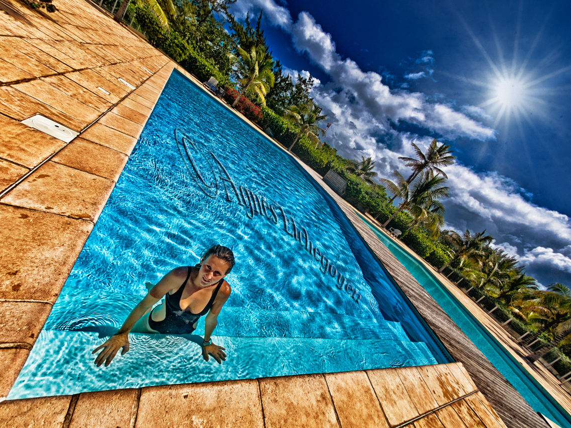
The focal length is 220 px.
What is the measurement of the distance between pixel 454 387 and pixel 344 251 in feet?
16.5

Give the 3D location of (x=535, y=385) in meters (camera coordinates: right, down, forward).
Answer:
(9.93, 6.80, 8.38)

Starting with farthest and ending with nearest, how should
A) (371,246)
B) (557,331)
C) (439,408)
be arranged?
(557,331), (371,246), (439,408)

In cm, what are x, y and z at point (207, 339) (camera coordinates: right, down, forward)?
(-99, 159, 280)

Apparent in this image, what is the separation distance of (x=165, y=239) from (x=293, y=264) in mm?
3252

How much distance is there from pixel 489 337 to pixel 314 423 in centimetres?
1360

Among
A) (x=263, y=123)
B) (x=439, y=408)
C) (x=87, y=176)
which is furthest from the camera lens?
(x=263, y=123)

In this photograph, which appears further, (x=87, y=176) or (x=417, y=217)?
(x=417, y=217)

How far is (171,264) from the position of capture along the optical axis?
4127 mm

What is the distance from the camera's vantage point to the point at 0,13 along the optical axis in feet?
14.6

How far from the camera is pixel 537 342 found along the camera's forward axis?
12.0 m

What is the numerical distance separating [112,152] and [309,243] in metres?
5.70

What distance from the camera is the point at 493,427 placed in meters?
3.12

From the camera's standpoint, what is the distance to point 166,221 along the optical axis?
468 cm

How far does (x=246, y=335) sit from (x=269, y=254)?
235 cm

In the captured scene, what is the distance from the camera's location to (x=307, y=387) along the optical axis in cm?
223

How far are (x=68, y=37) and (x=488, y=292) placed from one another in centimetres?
3278

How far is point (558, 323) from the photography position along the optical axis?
14973 mm

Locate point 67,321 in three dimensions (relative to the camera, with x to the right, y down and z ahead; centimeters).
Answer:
(-249, 122, 256)

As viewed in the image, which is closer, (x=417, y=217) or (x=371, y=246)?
(x=371, y=246)

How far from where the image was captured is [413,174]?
20.9m

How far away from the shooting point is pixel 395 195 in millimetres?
19699

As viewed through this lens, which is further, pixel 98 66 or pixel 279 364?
pixel 98 66
